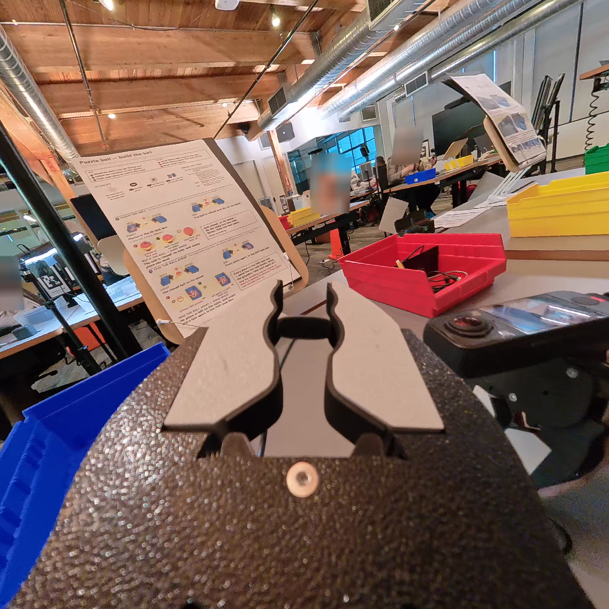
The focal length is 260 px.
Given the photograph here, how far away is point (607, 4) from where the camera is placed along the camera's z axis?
14.629ft

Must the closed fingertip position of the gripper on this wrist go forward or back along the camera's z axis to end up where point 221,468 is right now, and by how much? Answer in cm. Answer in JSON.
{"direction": "back", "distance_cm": 9.3}

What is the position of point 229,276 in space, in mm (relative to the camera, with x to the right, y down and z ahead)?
(-158, -59, 540)

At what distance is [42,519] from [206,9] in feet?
16.822

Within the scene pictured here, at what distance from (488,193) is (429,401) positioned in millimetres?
1733

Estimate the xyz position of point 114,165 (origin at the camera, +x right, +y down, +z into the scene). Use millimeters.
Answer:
(-401, -293, 538)

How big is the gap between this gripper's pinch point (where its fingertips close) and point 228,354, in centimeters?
7.1

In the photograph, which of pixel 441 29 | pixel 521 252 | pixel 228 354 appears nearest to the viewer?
pixel 228 354

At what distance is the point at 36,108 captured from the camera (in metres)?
2.873

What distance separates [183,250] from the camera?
52.2 cm

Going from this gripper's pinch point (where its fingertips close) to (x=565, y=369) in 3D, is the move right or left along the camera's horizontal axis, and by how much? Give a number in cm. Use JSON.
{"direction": "right", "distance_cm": 16.7}

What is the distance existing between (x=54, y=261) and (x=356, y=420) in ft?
5.824

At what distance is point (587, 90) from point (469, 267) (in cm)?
792.7

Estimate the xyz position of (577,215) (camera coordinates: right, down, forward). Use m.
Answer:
(0.622, -0.204, 0.583)

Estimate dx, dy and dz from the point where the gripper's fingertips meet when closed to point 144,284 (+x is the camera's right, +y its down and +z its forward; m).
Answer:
(-0.300, -0.026, 0.335)

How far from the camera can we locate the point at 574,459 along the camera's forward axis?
15.5 centimetres

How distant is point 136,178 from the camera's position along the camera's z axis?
1.781 ft

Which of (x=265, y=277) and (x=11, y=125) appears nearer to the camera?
(x=265, y=277)

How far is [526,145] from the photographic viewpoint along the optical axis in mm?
989

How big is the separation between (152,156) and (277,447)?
655 millimetres

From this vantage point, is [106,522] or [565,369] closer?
[106,522]

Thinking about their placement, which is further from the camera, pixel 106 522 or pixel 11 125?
pixel 11 125

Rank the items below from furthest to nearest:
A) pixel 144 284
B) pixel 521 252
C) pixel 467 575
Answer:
pixel 521 252
pixel 144 284
pixel 467 575

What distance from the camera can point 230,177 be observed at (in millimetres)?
622

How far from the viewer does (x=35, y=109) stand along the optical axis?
288.5cm

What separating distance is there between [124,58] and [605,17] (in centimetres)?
794.6

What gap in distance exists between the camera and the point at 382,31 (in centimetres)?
331.0
